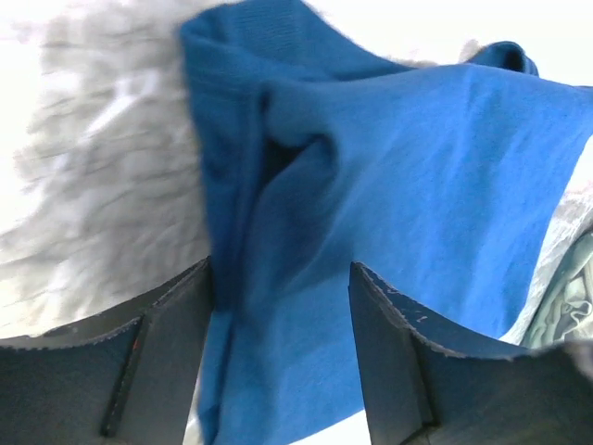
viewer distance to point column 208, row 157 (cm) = 12.8
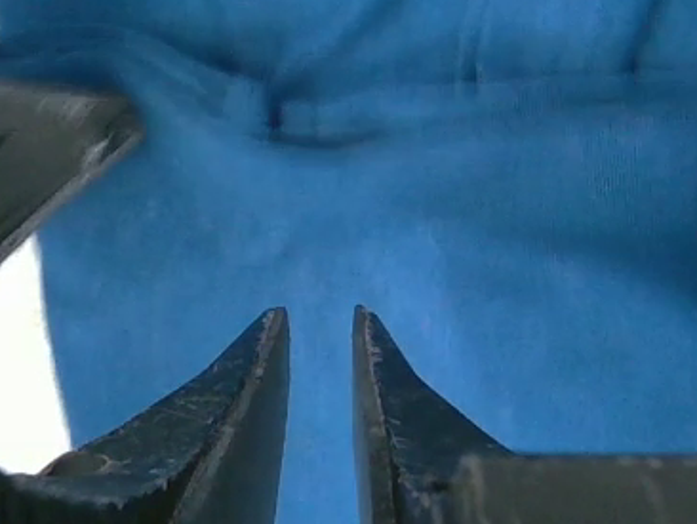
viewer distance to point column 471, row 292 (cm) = 18.9
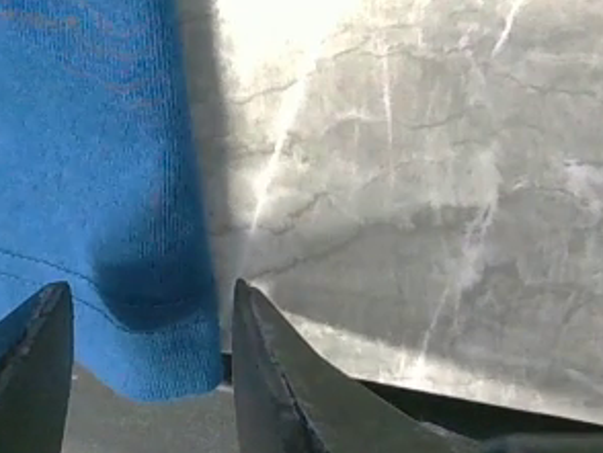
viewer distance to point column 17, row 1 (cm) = 12.4
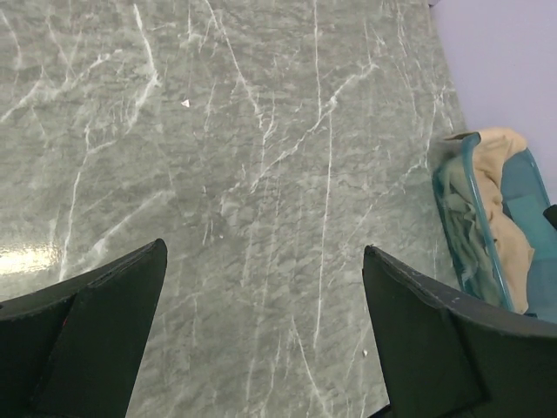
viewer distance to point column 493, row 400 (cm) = 6.2
